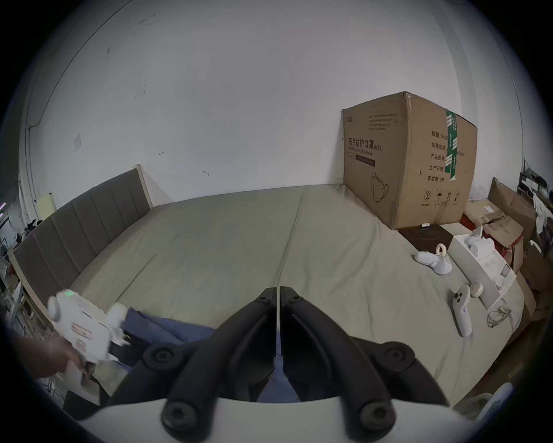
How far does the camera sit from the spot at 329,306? The camera's distance to the spot at 329,306 comes out to 0.309m.
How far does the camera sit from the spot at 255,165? The camera's distance to the spot at 255,165 comes out to 1.014m.
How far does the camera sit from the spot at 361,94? The camera's distance to the spot at 361,94 comes out to 0.751m.
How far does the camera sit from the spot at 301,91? The camera's distance to the spot at 301,91 comes out to 0.778m.
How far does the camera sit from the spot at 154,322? The camera's distance to the spot at 154,322 comes out to 0.273m.
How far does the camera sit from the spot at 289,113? The camera's distance to the spot at 289,113 comes out to 0.853m.
